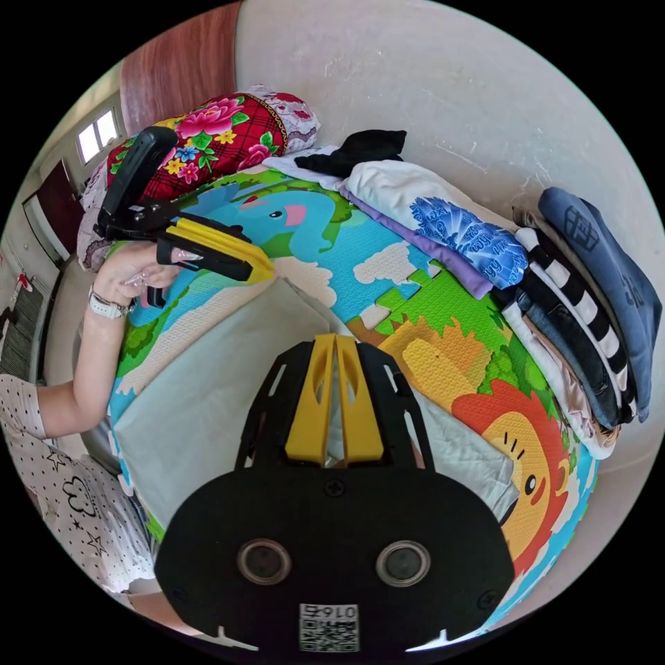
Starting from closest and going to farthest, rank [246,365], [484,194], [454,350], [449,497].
[449,497] < [246,365] < [454,350] < [484,194]

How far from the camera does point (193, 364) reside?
9.50 inches

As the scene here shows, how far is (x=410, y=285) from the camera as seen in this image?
349 mm

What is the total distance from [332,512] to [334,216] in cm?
53.8

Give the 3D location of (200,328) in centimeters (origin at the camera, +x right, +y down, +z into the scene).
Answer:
(-22.6, -1.8, 28.2)

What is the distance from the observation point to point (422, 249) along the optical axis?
0.39m

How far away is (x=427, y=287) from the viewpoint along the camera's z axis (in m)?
0.35

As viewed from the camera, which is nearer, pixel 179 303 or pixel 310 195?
pixel 179 303

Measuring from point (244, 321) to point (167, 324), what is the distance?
0.18 meters

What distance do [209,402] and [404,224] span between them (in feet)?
1.58

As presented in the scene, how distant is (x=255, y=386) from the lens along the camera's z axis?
23.1 centimetres

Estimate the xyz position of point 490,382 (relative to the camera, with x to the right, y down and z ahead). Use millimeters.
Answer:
(268, 73, 265)

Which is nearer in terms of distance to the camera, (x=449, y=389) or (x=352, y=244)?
(x=449, y=389)

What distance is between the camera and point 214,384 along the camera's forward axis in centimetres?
22.9

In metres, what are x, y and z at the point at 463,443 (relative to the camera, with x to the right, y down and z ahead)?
(0.178, 0.144, 0.211)

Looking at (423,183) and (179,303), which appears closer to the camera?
(179,303)

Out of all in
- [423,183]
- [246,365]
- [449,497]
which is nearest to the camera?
[449,497]

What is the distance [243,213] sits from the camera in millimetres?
439

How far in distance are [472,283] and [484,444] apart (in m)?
0.30

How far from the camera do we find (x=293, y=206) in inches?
17.96

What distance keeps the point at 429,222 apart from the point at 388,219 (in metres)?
0.13

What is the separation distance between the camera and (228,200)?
47.7 cm

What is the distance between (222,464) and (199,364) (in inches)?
5.62
